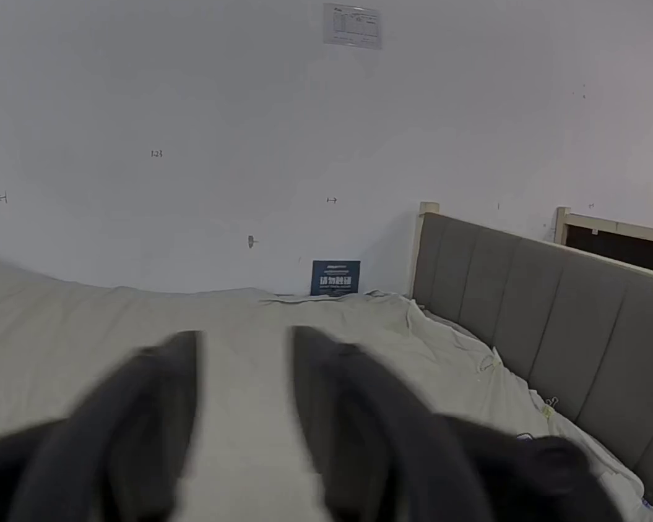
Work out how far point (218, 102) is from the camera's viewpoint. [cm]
102.8 centimeters
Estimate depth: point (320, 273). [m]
1.264 meters
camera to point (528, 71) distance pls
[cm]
128.0 centimeters
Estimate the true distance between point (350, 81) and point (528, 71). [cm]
88.9 centimeters
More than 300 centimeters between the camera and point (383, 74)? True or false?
False
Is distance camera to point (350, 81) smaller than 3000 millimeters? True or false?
True
